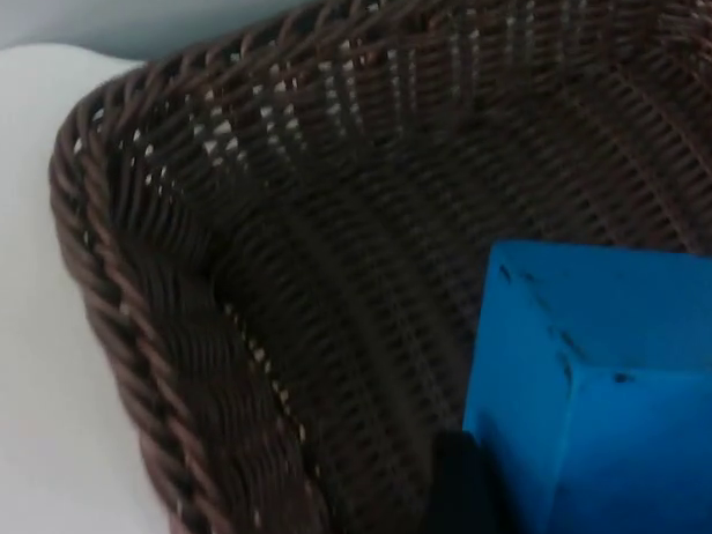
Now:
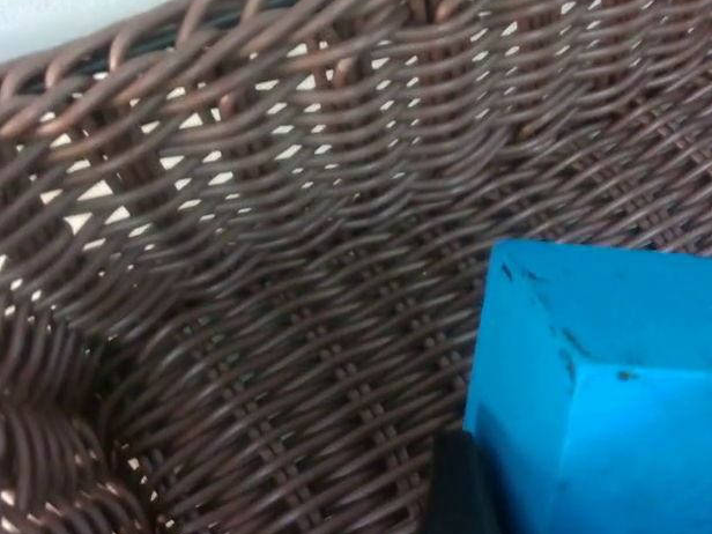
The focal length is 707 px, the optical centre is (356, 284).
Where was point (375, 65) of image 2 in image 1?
[389, 54]
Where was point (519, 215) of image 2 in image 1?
[479, 160]
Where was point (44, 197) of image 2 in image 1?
[195, 129]
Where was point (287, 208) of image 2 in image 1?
[329, 147]
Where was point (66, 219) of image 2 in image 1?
[204, 143]
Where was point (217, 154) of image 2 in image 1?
[292, 108]
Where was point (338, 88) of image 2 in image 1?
[366, 69]
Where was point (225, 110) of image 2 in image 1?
[301, 81]
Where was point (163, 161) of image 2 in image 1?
[261, 110]
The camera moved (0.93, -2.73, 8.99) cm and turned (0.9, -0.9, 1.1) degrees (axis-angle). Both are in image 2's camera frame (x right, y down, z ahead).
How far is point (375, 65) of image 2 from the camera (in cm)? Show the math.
Match in image 1: (389, 54)
Lens distortion: small
With the camera's turn undone = (389, 54) rotated by (-0.9, 0.9, -1.1) degrees = (396, 65)
Disparity in x = 396 - 375 = 21 px
Pixels from centre = 396 - 356 = 40 px
Depth = (focal length × move right - pixels from centre × move ahead) / disparity = (707 × 0.93 - 40 × 8.99) / 21 = (657.51 - 359.6) / 21 = 297.91 / 21 = 14.2 cm
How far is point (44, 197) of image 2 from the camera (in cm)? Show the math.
Match in image 1: (195, 129)
Lens distortion: small
With the camera's turn undone = (195, 129) rotated by (-0.9, 0.9, -1.1) degrees = (204, 144)
Disparity in x = 204 - 44 = 160 px
Pixels from centre = 204 - 356 = -152 px
Depth = (focal length × move right - pixels from centre × move ahead) / disparity = (707 × 0.93 - (-152) × 8.99) / 160 = (657.51 - (-1366.48)) / 160 = 2023.99 / 160 = 12.6 cm
